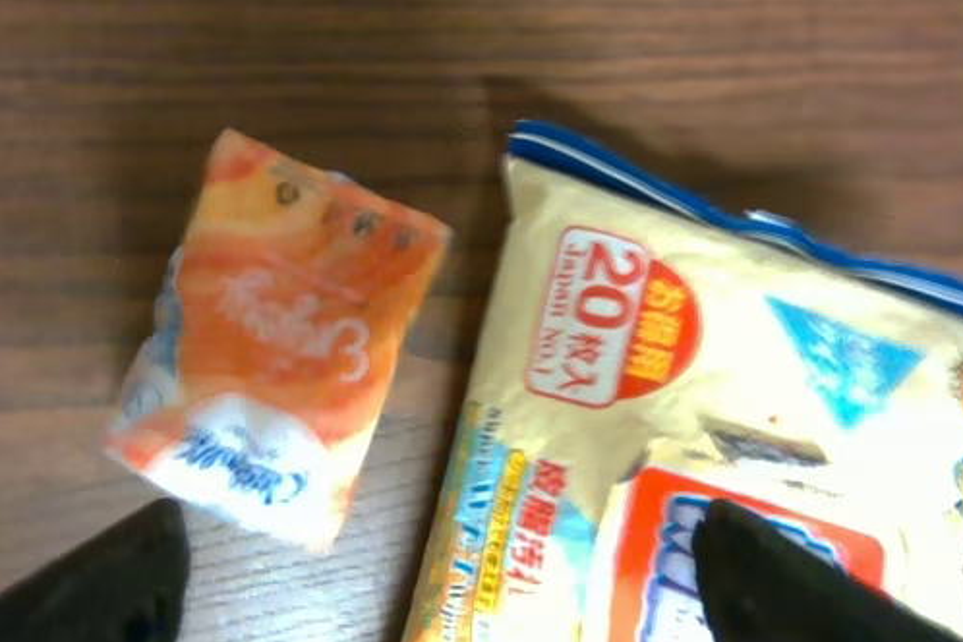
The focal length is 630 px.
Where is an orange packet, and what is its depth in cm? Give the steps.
Pixel: (304, 263)
Opposite edges: (213, 509), (337, 175)
Apparent size = sqrt((337 - 213)^2 + (509 - 175)^2) = 356 px
True size: about 7.1 cm
Depth = focal length * true size / apparent size = 630 * 7.1 / 356 = 12.6 cm
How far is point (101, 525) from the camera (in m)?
0.15
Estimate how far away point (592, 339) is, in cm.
13.4
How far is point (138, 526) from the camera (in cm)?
8.5
